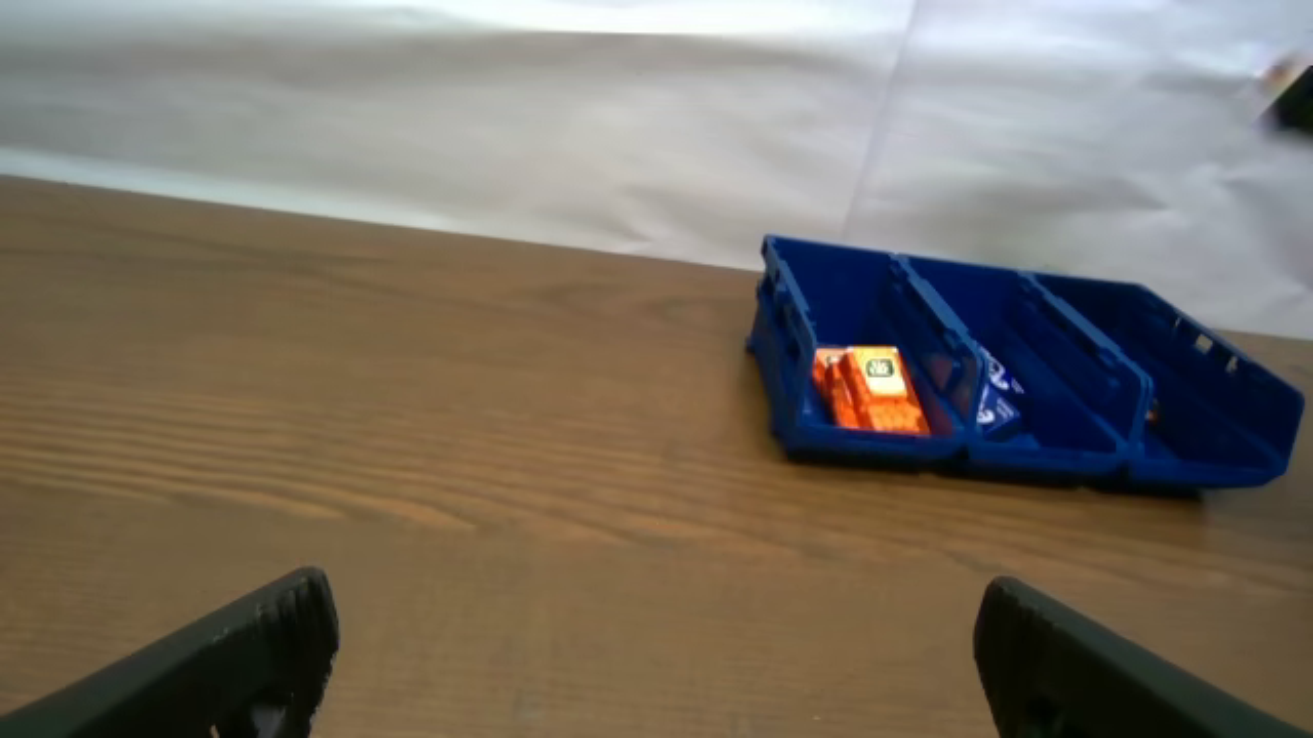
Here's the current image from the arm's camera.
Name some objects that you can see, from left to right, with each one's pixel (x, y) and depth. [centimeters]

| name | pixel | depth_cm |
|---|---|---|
| orange snack packet | [877, 378] | 39.9 |
| blue snack packet | [998, 415] | 42.4 |
| blue plastic bin | [1121, 384] | 38.2 |

